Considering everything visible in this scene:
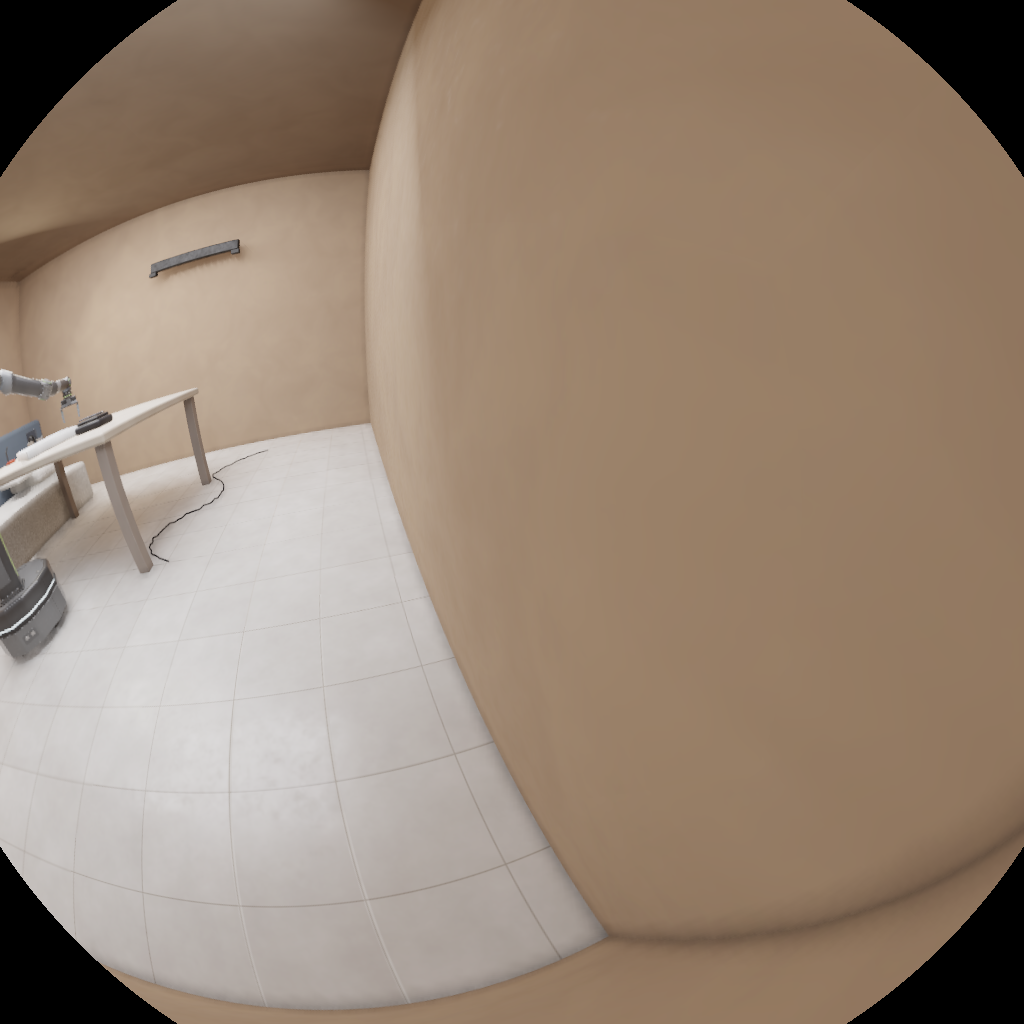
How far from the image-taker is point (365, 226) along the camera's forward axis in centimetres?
253.0

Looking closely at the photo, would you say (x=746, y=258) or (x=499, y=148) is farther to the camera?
(x=499, y=148)

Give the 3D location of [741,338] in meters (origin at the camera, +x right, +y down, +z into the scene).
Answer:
(0.105, -0.079, 0.133)

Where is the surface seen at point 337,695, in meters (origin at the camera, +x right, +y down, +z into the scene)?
(-0.481, 0.505, 0.851)

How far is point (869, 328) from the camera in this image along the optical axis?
3.02 inches

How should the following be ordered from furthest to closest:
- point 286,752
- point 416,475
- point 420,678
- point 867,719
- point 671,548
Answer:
point 416,475, point 420,678, point 286,752, point 671,548, point 867,719

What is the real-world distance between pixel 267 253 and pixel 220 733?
12.025 ft

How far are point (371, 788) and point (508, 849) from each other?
0.33 m

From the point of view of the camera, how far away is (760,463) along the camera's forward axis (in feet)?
0.46

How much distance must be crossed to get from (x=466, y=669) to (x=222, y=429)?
11.601ft

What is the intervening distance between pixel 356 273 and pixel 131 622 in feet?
10.68

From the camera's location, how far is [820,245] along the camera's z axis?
8.1 centimetres

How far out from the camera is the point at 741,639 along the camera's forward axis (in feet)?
0.53

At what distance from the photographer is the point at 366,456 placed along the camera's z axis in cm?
255.8

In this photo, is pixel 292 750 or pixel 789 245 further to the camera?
pixel 292 750

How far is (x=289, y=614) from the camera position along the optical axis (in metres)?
1.10

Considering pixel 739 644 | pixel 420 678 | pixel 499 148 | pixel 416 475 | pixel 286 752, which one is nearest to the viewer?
pixel 739 644

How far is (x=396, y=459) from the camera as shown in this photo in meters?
1.51

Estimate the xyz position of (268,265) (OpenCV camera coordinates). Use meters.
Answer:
(-2.226, -2.253, 2.315)

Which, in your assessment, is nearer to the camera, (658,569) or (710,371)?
(710,371)

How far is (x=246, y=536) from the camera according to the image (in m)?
1.52

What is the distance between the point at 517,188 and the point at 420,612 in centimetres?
117.0

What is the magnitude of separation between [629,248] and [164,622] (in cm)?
172.3
